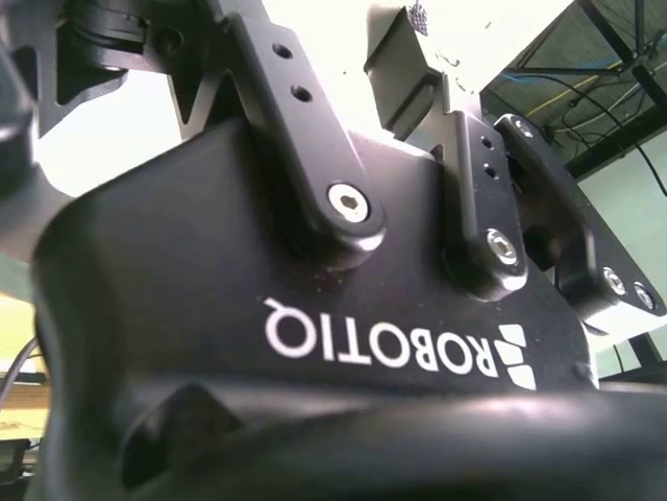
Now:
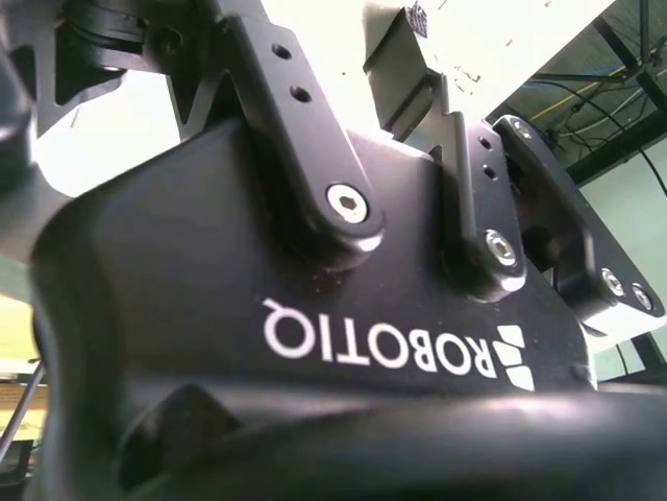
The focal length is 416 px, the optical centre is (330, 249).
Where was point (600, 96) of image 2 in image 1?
[597, 91]
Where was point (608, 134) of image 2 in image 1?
[605, 129]
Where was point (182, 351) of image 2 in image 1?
on the gripper
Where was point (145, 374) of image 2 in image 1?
on the gripper
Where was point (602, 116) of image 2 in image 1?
[600, 111]
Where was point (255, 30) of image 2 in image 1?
moved
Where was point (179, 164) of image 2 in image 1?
on the gripper
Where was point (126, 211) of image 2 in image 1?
on the gripper
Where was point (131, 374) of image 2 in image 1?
on the gripper
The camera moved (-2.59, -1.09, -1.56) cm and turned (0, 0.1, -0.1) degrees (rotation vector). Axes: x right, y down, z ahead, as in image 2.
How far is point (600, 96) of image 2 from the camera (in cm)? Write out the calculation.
In image 1: (597, 91)
Lens distortion: small
Without the rotation = (597, 91) rotated by (0, -0.1, 0.1) degrees = (596, 92)
Parallax in x = 596 - 600 = -4 px, too small to triangulate
Depth: about 144.7 cm
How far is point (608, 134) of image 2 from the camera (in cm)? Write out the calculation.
In image 1: (605, 129)
Lens distortion: small
Without the rotation = (605, 129) rotated by (0, -0.1, 0.1) degrees = (604, 130)
Parallax in x = 604 - 608 = -4 px, too small to triangulate
Depth: about 157.7 cm
